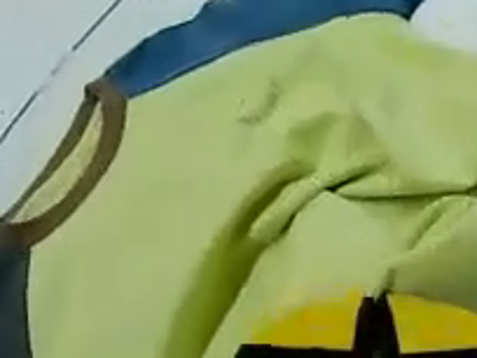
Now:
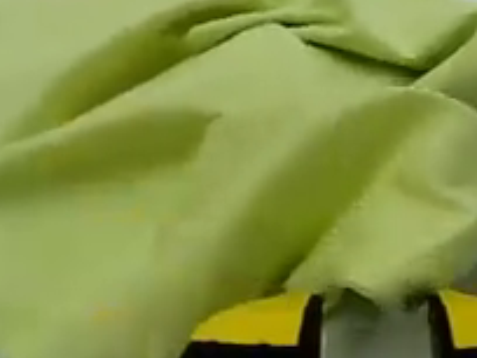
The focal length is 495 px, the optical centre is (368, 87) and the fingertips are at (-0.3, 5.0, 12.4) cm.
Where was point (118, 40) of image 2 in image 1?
[194, 276]
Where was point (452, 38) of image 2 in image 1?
out of view
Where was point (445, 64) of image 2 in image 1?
out of view
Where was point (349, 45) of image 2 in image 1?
[405, 191]
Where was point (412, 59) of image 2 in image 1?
[472, 183]
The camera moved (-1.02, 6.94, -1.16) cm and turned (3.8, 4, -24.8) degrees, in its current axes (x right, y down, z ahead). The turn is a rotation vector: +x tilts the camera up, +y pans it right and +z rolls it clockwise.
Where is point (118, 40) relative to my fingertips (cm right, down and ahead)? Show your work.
Same point in image 1: (194, 276)
Lens distortion: too large to triangulate
Estimated depth ≈ 19.3 cm
Right of the camera ≈ -10.8 cm
Down from the camera ≈ -2.0 cm
Offset = (right, down, depth) − fingertips = (-10.8, -2.0, 19.3) − (-0.3, 5.0, 12.4) = (-10.5, -7.0, 6.9) cm
Would closing now pinch that exact spot? no
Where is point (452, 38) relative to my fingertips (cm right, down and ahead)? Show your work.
Same point in image 1: out of view, so can't triangulate
Estimated depth ≈ 19.5 cm
Right of the camera = (x − centre x) × depth / focal length = (452 − 368) × 19.5 / 495 = 3.3 cm
Down from the camera = (y − centre y) × depth / focal length = (38 − 87) × 19.5 / 495 = -1.9 cm
Offset = (right, down, depth) − fingertips = (3.3, -1.9, 19.5) − (-0.3, 5.0, 12.4) = (3.6, -6.9, 7.1) cm
Would closing now pinch that exact spot? no
